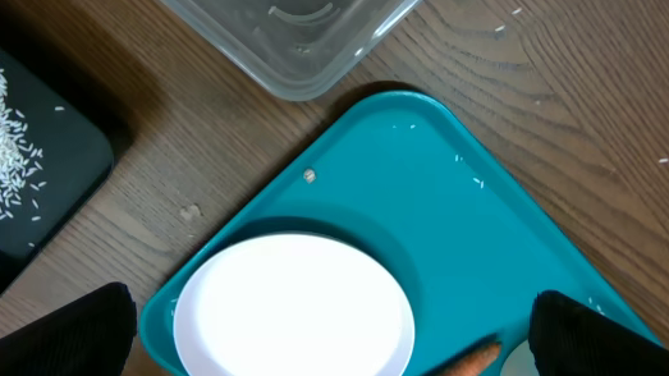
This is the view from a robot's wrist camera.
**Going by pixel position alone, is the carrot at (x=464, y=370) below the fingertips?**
yes

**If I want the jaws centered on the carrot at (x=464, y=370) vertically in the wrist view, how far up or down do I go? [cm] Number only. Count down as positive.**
+23.5

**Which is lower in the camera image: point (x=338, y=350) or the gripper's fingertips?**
point (x=338, y=350)

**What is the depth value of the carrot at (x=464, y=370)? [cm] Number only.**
34.2

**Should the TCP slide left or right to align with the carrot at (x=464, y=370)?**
right

